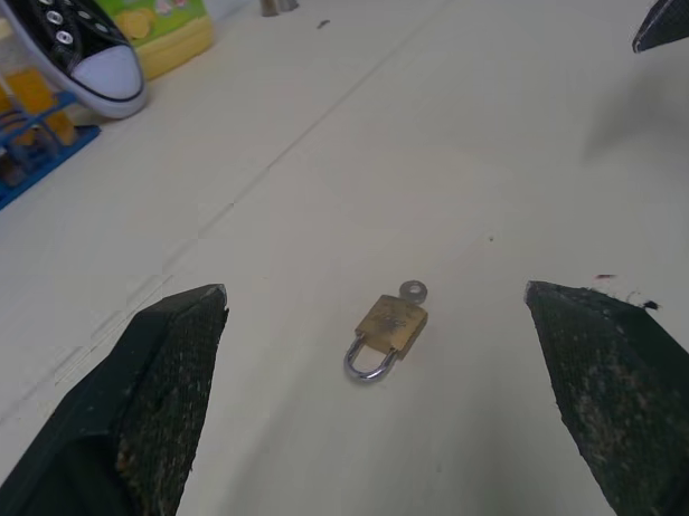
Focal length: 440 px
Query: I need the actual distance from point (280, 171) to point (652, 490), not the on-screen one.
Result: Roughly 296 mm.
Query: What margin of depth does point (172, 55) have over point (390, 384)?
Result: Roughly 419 mm.
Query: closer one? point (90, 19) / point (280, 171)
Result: Point (280, 171).
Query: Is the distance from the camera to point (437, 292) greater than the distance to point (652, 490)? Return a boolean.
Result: True
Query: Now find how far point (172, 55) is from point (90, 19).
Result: Roughly 126 mm.
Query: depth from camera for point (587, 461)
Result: Roughly 79 mm.
